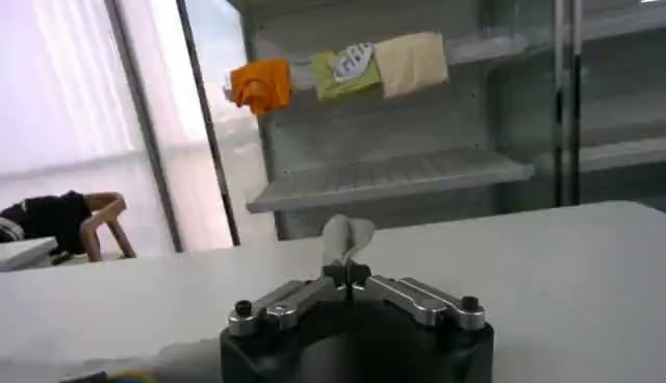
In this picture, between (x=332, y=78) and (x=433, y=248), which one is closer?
(x=433, y=248)

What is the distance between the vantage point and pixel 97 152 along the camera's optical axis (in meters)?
1.85

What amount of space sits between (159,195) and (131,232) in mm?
335

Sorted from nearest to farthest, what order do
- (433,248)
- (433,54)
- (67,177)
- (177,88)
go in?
(433,248) < (433,54) < (177,88) < (67,177)

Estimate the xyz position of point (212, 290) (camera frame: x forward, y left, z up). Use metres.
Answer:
(0.445, 0.161, -0.120)

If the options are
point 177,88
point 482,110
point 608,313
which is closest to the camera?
point 608,313

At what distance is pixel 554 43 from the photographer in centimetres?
84.7

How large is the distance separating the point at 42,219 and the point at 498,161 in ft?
6.51

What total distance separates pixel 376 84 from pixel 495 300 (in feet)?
2.60

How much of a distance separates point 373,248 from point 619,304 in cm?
28.0

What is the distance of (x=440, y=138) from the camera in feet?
4.56

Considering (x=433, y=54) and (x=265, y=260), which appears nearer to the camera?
(x=265, y=260)

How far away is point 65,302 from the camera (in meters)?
0.48

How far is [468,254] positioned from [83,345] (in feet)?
1.48

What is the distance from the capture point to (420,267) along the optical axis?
417 millimetres

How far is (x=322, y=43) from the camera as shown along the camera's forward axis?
1.37 m

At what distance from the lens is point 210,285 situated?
45.9cm

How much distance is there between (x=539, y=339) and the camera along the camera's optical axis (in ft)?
0.90

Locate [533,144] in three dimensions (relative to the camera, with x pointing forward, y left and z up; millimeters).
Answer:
(1039, -596, 164)

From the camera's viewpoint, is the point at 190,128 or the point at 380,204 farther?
the point at 190,128

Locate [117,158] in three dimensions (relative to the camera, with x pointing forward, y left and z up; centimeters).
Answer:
(184.7, 119.0, 21.3)

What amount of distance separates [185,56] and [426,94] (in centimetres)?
114.7

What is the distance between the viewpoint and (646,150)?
0.99m
